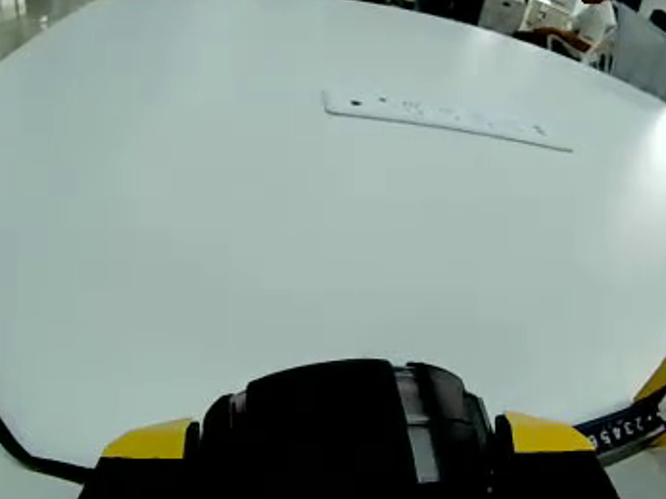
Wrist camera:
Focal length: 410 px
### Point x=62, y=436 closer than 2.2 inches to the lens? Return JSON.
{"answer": false}

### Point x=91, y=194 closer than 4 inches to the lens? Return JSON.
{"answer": false}

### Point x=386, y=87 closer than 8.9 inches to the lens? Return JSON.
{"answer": false}

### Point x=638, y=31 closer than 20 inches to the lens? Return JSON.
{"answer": false}

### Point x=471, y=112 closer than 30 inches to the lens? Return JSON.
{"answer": true}

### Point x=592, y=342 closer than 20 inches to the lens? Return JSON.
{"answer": true}

